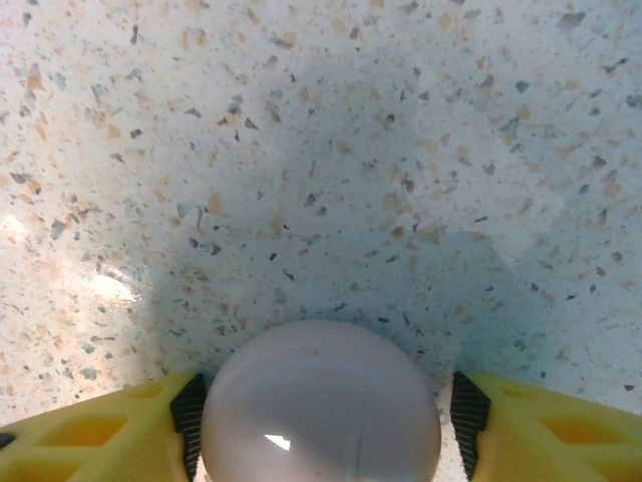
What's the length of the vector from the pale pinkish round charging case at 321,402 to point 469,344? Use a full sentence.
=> The distance separating the pale pinkish round charging case at 321,402 and point 469,344 is roughly 1.5 inches.
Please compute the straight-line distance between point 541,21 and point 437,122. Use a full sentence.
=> In the real scene, point 541,21 and point 437,122 are separated by 1.0 inches, point to point.
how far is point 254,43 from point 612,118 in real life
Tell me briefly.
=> The distance of point 612,118 from point 254,43 is about 2.7 inches.
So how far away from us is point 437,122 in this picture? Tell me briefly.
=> Point 437,122 has a depth from the camera of 2.9 inches.
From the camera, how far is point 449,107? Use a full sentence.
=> From where the picture was taken, point 449,107 is about 2.9 inches away.
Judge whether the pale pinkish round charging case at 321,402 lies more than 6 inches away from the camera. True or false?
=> False.
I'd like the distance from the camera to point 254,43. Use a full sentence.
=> From where the picture was taken, point 254,43 is about 2.8 inches away.
